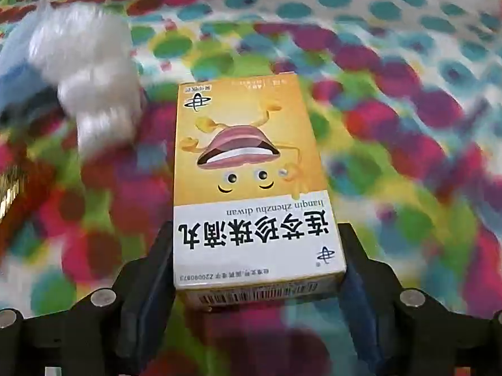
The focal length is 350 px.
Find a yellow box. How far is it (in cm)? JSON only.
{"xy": [256, 233], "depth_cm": 9.6}
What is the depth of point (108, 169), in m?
0.156
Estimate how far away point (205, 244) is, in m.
0.095
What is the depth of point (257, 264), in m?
0.090
